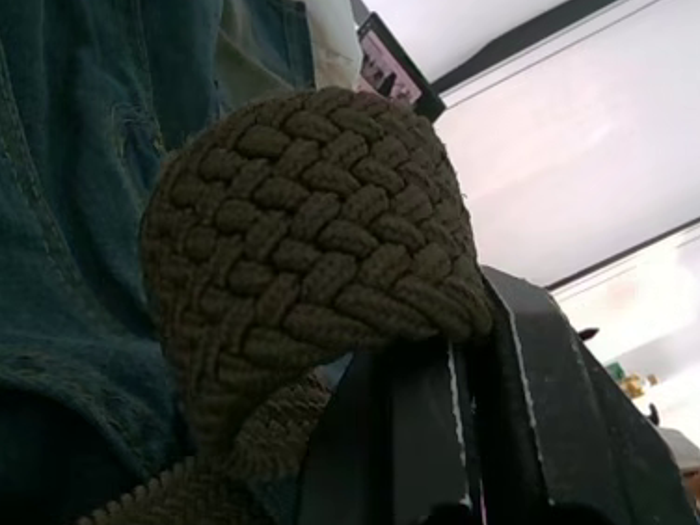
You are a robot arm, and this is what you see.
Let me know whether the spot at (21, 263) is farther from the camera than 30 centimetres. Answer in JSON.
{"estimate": false}
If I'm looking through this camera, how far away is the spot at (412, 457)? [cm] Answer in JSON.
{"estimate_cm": 6.3}
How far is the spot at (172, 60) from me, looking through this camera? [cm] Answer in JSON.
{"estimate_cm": 29.2}
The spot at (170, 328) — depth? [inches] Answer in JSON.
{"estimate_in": 3.0}
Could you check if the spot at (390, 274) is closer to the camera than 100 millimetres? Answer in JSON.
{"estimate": true}
